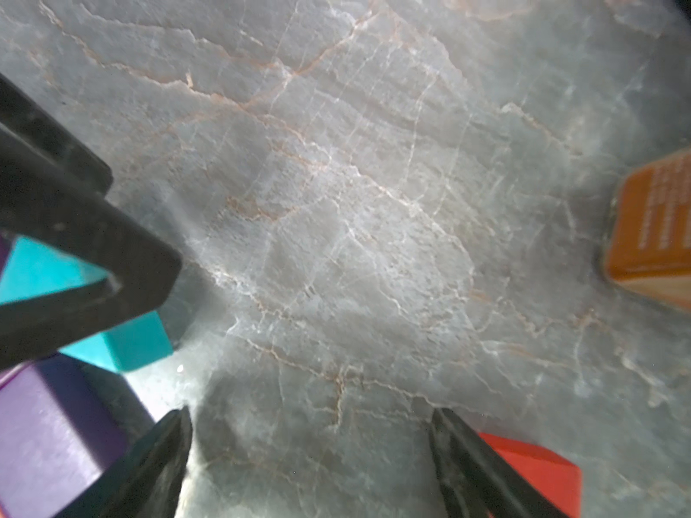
dist the surface at x=651, y=210 to the red block located at x=532, y=467:
0.084 meters
the surface at x=302, y=349 to the surface at x=366, y=245 dist:
0.043 meters
the surface at x=598, y=266 depth value:
0.120 meters
the surface at x=651, y=210 depth (from camera):
0.105 meters
